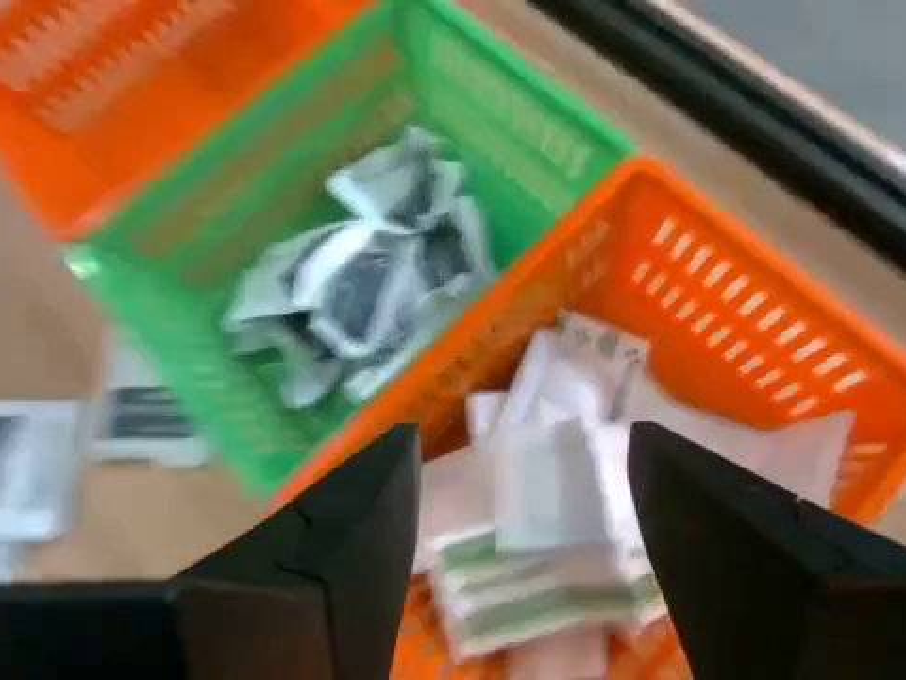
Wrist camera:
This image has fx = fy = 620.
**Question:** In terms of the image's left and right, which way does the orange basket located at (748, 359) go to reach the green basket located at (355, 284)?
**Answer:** left

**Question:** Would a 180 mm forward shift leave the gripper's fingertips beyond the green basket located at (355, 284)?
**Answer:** yes

